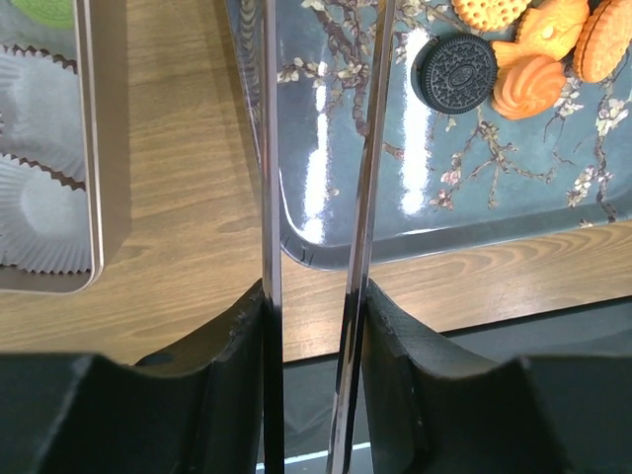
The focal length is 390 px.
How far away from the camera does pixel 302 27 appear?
21.9cm

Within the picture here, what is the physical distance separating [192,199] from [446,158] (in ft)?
0.582

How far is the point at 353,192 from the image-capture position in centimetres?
26.9

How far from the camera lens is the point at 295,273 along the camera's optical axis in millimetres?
298

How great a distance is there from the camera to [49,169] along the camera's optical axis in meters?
0.210

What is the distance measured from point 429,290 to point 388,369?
256 mm

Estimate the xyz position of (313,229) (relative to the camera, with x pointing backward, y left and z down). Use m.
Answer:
(-0.279, 0.004, -0.007)

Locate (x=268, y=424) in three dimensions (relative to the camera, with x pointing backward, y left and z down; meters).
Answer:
(-0.114, 0.015, 0.055)

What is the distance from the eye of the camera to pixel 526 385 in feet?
0.109

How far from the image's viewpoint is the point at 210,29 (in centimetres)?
21.8

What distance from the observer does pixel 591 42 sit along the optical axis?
0.717 feet

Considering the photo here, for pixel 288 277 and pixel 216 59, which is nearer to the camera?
pixel 216 59

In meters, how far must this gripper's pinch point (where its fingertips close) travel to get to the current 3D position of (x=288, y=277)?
0.152

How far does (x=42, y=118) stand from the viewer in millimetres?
221

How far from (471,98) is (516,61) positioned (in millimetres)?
33

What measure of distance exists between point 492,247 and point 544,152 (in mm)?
82

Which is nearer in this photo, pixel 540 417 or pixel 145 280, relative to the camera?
pixel 540 417

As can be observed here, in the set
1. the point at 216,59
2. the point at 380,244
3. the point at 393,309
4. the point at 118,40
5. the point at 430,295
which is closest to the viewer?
the point at 393,309

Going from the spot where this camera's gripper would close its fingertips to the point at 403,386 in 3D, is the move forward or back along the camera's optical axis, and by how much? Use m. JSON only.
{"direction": "back", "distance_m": 0.083}

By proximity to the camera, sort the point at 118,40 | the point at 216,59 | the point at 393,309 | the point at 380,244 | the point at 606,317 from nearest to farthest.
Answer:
1. the point at 393,309
2. the point at 118,40
3. the point at 216,59
4. the point at 380,244
5. the point at 606,317

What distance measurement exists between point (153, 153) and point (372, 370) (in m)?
0.205

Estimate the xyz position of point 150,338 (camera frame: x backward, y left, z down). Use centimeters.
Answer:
(-30.6, 13.5, 7.9)

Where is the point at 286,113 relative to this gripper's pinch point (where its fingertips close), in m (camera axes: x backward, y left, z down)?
(-0.090, 0.018, -0.097)

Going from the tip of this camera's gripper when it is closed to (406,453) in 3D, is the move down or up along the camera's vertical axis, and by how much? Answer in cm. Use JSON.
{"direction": "down", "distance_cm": 2.1}

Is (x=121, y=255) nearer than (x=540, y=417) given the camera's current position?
No

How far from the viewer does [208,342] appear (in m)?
0.085

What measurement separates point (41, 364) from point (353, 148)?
237 mm
